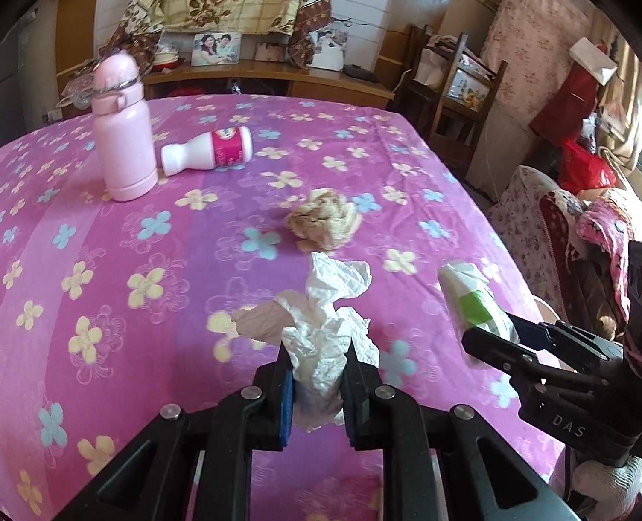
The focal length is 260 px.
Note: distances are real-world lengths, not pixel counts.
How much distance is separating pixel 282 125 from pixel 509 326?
0.447m

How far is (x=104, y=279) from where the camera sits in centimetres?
17.3

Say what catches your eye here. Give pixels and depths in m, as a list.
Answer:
- crumpled white tissue (331, 320): 0.107 m
- pink flowered bench (100, 282): 0.170 m

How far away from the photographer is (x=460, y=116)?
45.35 inches

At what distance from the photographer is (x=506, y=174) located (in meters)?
1.315

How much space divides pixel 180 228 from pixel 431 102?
1.367 m

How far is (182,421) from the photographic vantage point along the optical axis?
56 millimetres

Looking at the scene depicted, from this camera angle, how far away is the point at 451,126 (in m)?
1.290

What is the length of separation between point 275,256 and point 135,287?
0.127 meters

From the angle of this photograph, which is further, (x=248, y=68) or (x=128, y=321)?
(x=248, y=68)

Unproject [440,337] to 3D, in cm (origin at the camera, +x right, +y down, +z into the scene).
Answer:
(10.8, 6.8, 21.1)

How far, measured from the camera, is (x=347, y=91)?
1.137 metres

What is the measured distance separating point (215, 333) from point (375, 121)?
0.584 meters

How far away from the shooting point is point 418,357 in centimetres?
19.4

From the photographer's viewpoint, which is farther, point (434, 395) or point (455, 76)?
point (455, 76)

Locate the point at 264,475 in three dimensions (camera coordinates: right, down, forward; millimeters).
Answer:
(-34, 131, 118)

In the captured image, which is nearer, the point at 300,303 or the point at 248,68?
the point at 300,303

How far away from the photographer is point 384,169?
1.279ft
